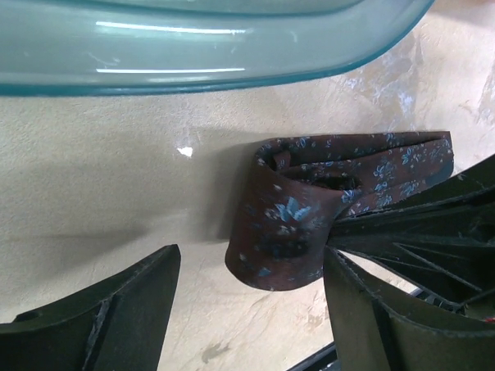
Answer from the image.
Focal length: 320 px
Q1. gap between jaw tips and the fabric at (314, 196) in centimetres? Reply in plain English.
A1. That's about 4.0 cm.

